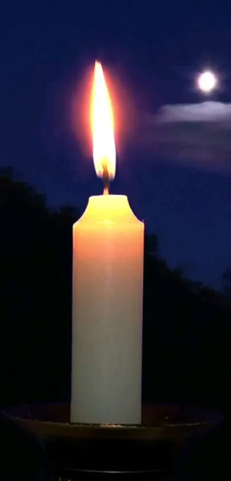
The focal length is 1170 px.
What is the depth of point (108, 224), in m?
0.36
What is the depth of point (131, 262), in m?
0.36
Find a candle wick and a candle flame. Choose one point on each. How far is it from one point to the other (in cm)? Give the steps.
Candle wick: at (105, 179), depth ~ 36.7 cm
Candle flame: at (102, 125), depth ~ 38.7 cm
Offset in the image plane ~ 1.9 cm
Depth offset = 38.7 - 36.7 = 2.0 cm
Total distance = sqrt(offset in the image plane**2 + depth offset**2) = sqrt(1.9**2 + 2.0**2) = 2.8 cm
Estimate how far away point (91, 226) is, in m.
0.36
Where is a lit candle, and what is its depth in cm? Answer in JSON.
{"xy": [108, 292], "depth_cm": 35.2}
